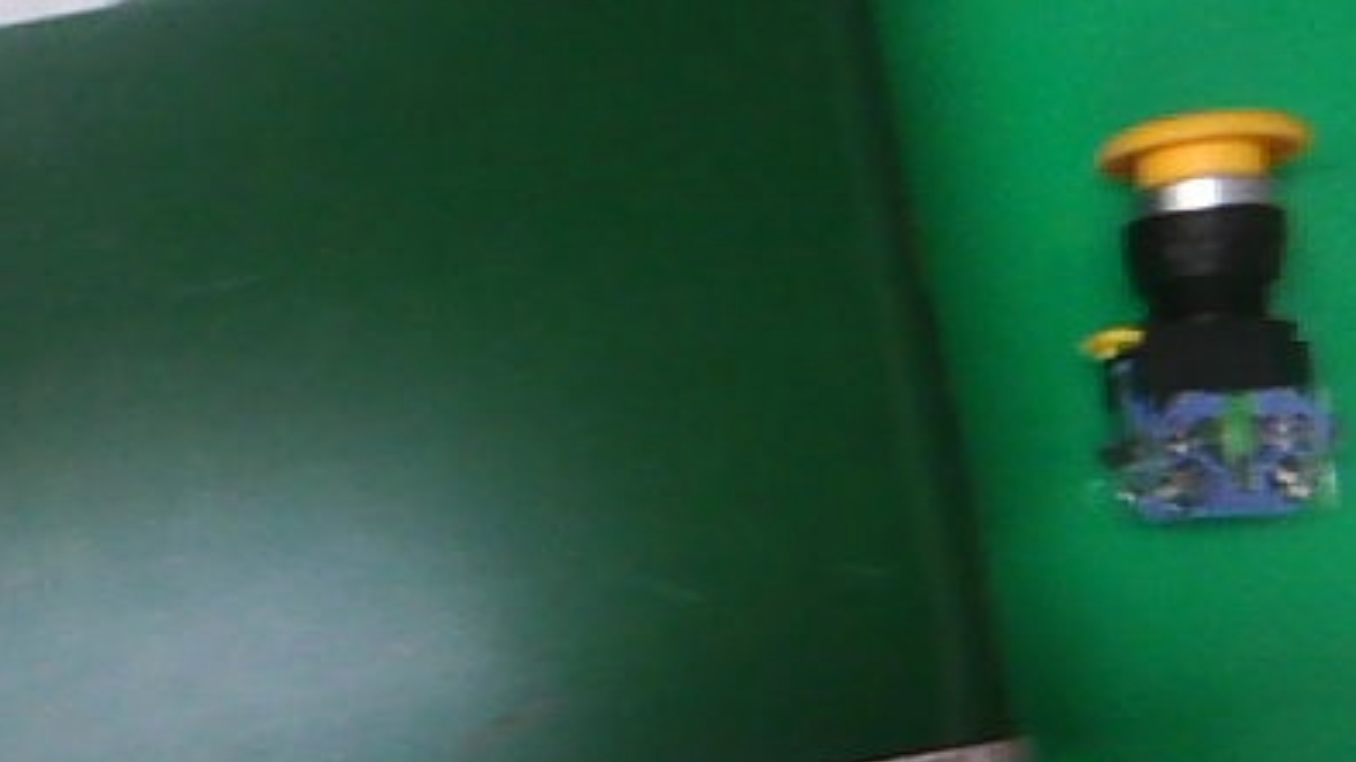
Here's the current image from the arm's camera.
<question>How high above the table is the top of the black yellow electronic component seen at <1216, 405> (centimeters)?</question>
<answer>~3.4 cm</answer>
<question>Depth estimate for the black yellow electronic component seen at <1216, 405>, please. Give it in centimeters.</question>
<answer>~31.4 cm</answer>
